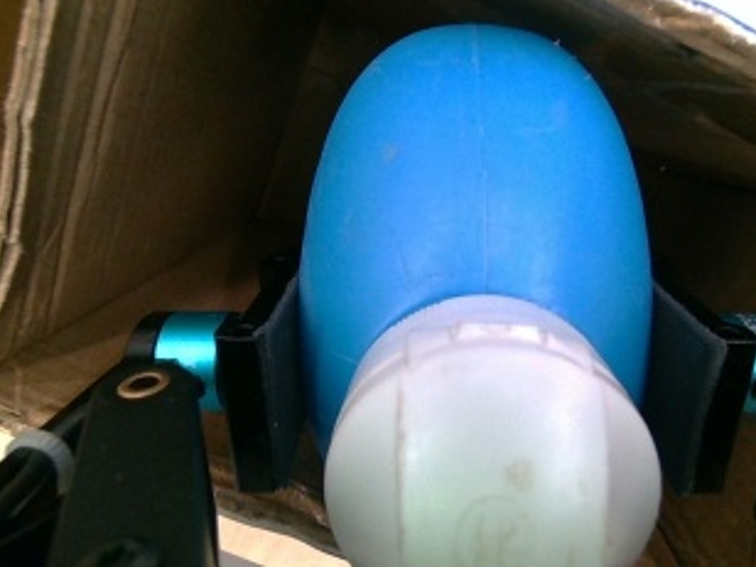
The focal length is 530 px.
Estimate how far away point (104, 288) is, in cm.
11.6
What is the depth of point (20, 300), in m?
0.09
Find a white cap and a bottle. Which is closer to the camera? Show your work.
White cap: at (492, 472), depth ≈ 5.3 cm
Bottle: at (474, 266), depth ≈ 7.4 cm
Depths: 5.3 < 7.4
Closer: white cap
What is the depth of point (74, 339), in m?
0.10
